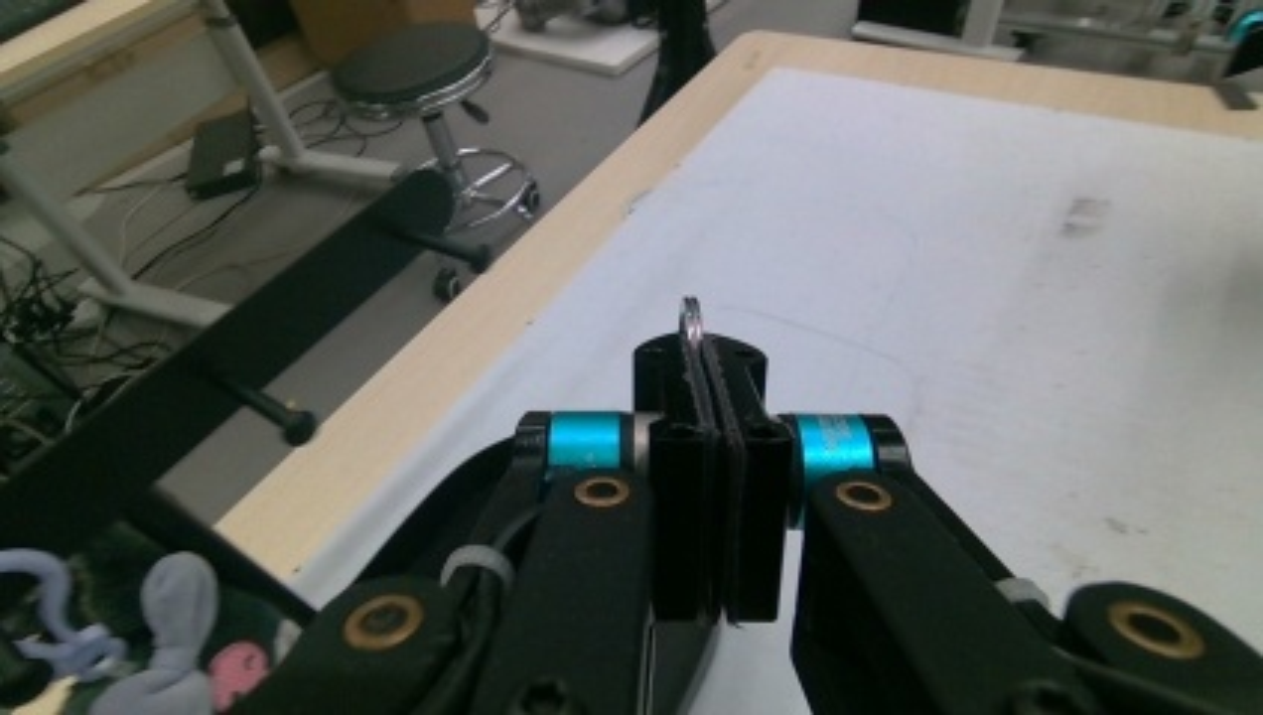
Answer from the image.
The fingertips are 211 mm off the table.
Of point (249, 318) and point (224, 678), point (224, 678) is lower.
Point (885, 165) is 0 mm above the table.
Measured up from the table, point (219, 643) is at 120 mm.
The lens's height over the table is 302 mm.
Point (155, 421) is 185 mm above the table.
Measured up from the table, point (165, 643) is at 138 mm.
